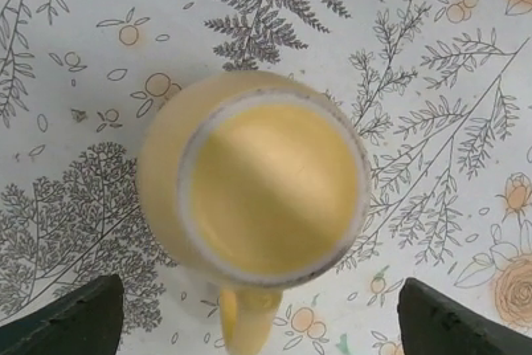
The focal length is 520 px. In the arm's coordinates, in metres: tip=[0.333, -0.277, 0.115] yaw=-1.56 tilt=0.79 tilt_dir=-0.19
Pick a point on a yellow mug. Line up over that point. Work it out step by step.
Yellow mug: pixel (254, 182)
Going straight down, the gripper lands at: (257, 290)
Offset right in the image ≈ -0.002 m
Offset up in the image ≈ 0.031 m
Image right, in the arm's axes = (cos(yaw), sin(yaw)) = (cos(-1.56), sin(-1.56)) = (0.011, -1.000)
Image up, in the arm's axes = (-sin(yaw), cos(yaw)) = (1.000, 0.011)
Move = offset right · image right + offset up · image up = -0.002 · (0.011, -1.000) + 0.031 · (1.000, 0.011) = (0.031, 0.002) m
Goal = tip + move = (0.333, -0.277) + (0.031, 0.002) = (0.364, -0.275) m
Distance to move = √(0.031² + 0.002²) = 0.031 m
Lined up to begin with (within 0.02 m)? 0.031 ≥ 0.02, so no
